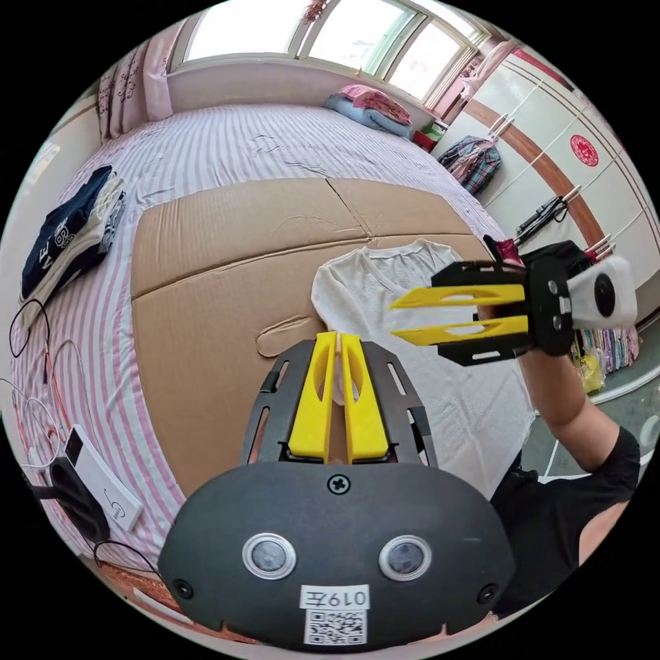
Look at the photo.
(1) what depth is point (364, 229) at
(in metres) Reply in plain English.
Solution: Estimated at 0.54 metres.
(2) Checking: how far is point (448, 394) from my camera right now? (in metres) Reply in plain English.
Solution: Its depth is about 0.43 metres.
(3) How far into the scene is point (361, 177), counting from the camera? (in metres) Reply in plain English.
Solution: Maybe 0.73 metres.
